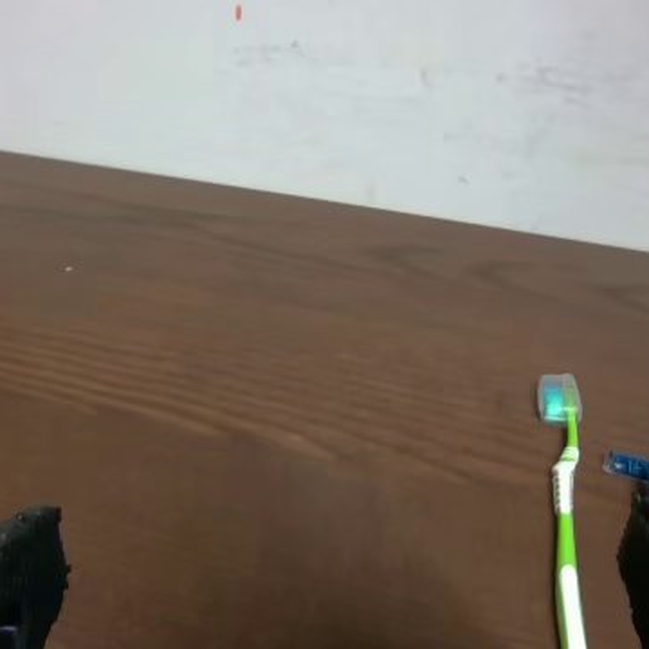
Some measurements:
Relative to the gripper in the camera image, which side does the green toothbrush at (557, 395) occupy, right or left?
Answer:
right
Which direction, right or left, would the green toothbrush at (557, 395) travel in this view if relocated farther from the gripper on the same side?
Answer:
right
